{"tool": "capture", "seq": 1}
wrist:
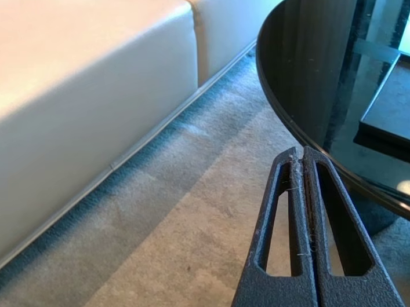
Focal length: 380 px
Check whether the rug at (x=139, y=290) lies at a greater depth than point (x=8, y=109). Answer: yes
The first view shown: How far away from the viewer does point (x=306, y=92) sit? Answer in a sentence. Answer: Along the camera's viewing axis, point (x=306, y=92) is 63.8 cm out.
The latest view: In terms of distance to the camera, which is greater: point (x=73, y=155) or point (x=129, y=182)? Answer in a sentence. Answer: Between point (x=73, y=155) and point (x=129, y=182), the object deeper in the scene is point (x=129, y=182).
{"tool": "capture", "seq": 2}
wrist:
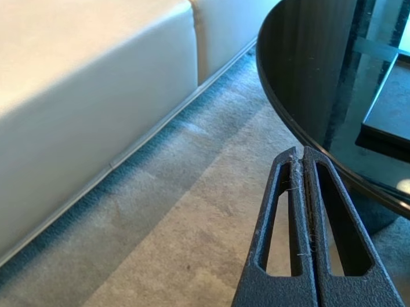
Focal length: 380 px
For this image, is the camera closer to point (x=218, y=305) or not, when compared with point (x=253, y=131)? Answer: yes
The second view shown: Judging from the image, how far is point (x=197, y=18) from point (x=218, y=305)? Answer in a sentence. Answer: From point (x=197, y=18) to point (x=218, y=305) it is 72.8 cm.
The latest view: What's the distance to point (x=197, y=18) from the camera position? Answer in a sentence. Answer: Point (x=197, y=18) has a depth from the camera of 105.0 cm.
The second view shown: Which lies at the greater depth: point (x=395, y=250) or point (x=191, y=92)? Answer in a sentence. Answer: Comparing point (x=395, y=250) with point (x=191, y=92), the object at greater depth is point (x=191, y=92).
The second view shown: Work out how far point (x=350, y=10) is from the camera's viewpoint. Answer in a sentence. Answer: The camera is separated from point (x=350, y=10) by 85.5 cm.
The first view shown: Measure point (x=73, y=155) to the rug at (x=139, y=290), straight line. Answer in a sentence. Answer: Measured in 3D, the distance from point (x=73, y=155) to the rug at (x=139, y=290) is 32.8 cm.
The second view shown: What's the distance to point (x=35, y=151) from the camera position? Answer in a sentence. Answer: Point (x=35, y=151) appears at a camera distance of 75.9 cm.
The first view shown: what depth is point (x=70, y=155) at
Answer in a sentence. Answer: The camera is separated from point (x=70, y=155) by 84.1 cm.
